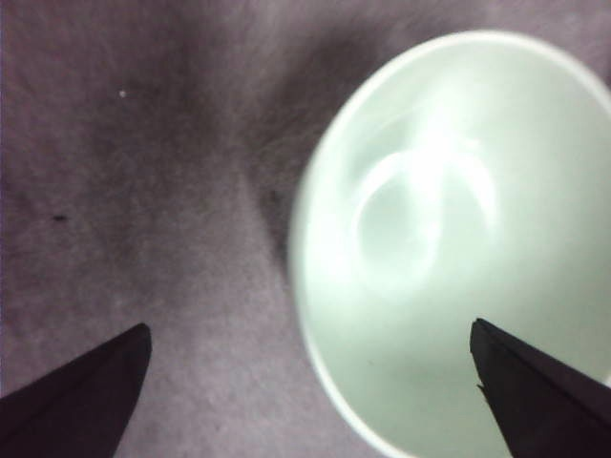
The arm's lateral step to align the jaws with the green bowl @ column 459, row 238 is 6 cm right.
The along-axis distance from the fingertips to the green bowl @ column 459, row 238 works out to 7 cm.
